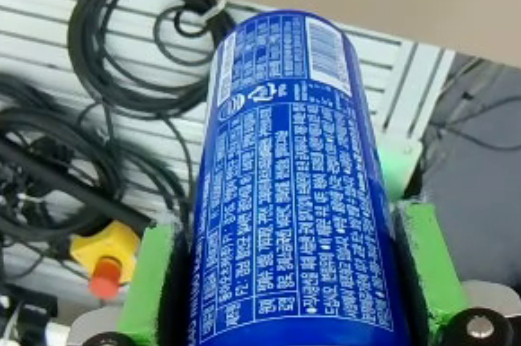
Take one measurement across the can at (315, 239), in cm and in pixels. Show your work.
Actual span ≈ 4.2 cm
Opposite edges: (195, 230), (392, 245)
Span in pixels = √((392 - 195)² + (245 - 230)²) = 198 px
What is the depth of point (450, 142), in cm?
168.7
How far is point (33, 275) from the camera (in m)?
0.82
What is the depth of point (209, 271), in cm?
12.2
